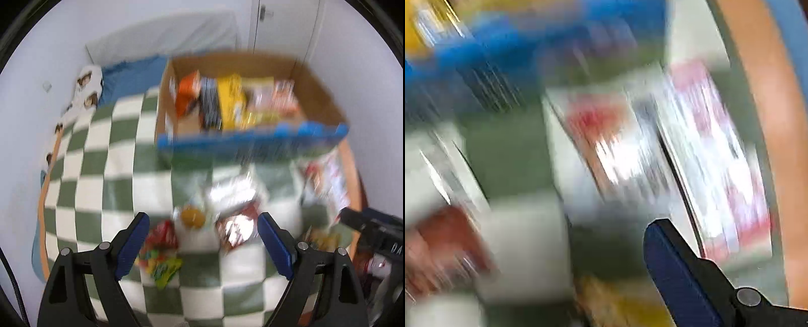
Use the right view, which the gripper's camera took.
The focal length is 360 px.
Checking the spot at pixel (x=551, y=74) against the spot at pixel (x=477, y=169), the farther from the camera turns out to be the spot at pixel (x=477, y=169).
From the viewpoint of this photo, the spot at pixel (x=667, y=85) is 26.1 cm away.
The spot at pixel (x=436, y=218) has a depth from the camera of 26.9 cm.
